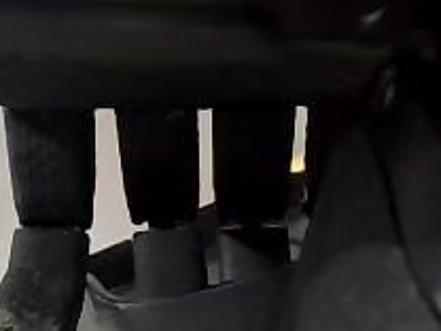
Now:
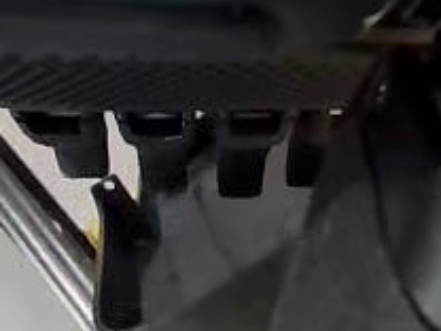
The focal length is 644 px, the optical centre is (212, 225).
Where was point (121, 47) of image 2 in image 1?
on the gripper
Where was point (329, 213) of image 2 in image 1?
on the gripper
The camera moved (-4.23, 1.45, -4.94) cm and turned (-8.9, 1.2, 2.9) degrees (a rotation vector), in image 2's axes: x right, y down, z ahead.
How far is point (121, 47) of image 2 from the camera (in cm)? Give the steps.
Match in image 1: it moves with the camera, so can't triangulate
Depth: about 6.5 cm
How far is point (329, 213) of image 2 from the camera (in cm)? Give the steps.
Match in image 1: it moves with the camera, so can't triangulate
Depth: about 7.2 cm
